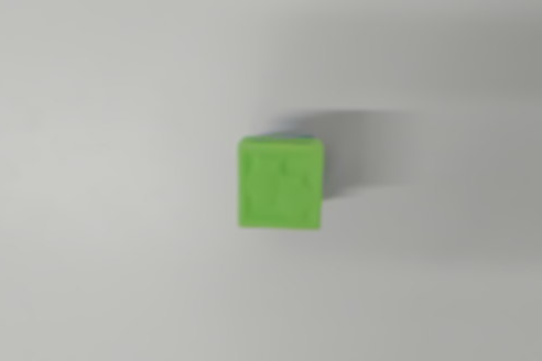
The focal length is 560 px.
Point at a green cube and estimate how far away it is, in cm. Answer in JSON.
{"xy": [280, 166], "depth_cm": 35.7}
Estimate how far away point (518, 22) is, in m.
0.429
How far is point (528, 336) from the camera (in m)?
0.501
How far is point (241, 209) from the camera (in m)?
0.362
